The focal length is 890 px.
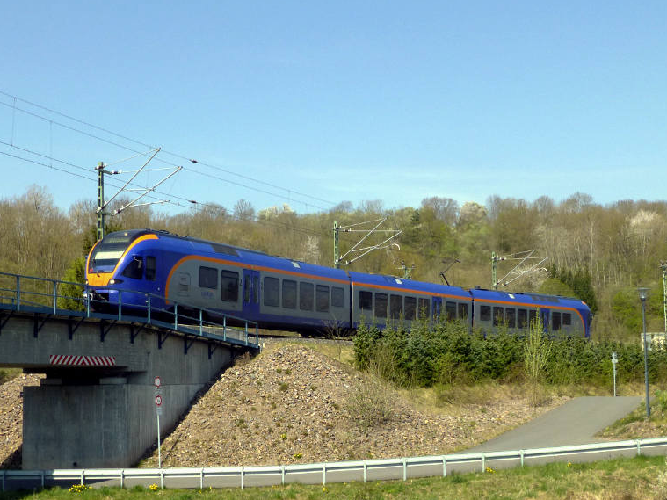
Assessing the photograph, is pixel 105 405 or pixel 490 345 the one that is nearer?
pixel 105 405

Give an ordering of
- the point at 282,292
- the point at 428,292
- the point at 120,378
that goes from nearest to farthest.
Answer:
the point at 120,378 < the point at 282,292 < the point at 428,292

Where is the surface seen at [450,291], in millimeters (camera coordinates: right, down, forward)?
(6606, 2345, 50109)

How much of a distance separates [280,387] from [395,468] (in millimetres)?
8688

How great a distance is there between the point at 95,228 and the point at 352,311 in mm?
16169

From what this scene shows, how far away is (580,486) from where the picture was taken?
22824mm

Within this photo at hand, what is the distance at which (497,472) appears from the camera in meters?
24.8

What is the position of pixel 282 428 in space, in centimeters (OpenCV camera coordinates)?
(-184, 643, 3169)

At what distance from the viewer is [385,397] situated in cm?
3343

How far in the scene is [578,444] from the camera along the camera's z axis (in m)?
31.0

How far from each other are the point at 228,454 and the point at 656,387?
3036 cm

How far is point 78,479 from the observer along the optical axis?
25.7 metres

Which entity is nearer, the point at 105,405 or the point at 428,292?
the point at 105,405

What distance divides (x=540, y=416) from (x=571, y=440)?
21.2 ft

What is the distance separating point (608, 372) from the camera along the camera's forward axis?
167 feet

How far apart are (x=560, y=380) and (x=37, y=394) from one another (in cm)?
2734

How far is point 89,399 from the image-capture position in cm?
3025

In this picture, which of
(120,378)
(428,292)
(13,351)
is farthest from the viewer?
(428,292)

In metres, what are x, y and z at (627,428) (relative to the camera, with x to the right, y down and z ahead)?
(11.10, 6.75, 33.42)

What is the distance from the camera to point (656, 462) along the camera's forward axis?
24995 mm

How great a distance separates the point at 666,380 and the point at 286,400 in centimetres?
2937

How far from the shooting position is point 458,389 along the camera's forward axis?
40.1m
